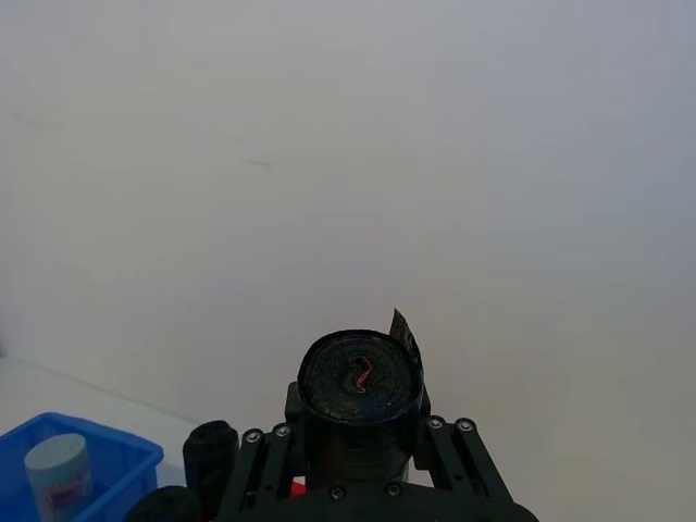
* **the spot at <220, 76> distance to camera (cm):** 41.7
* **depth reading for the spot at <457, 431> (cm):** 14.1
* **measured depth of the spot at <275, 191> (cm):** 42.6
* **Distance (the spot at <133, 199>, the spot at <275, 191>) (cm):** 20.8
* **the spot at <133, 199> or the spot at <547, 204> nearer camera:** spot at <547, 204>
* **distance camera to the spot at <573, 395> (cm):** 35.2
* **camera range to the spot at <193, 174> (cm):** 46.6
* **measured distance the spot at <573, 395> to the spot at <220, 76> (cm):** 43.2
